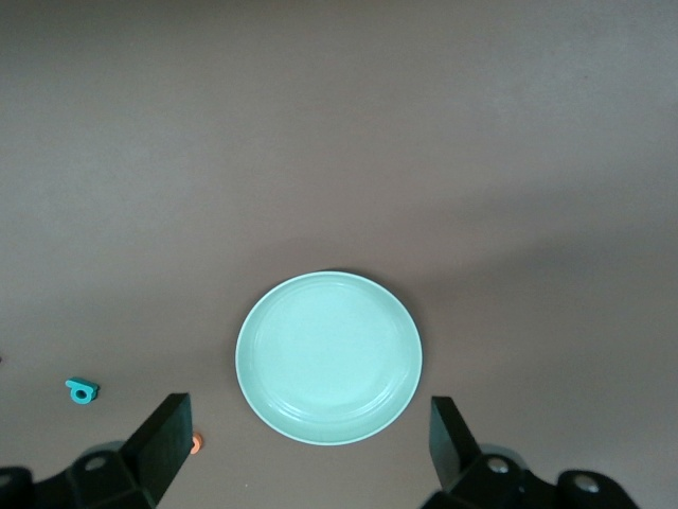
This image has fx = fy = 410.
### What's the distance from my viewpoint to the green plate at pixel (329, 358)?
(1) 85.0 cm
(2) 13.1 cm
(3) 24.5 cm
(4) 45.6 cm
4

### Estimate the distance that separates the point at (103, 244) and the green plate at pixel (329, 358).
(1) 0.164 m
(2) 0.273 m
2

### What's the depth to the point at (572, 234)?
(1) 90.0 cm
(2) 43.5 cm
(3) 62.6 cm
2

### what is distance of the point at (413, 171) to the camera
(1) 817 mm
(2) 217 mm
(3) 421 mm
3

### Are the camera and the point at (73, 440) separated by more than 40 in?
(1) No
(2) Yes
1

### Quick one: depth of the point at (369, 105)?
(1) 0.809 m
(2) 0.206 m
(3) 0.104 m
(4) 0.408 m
4

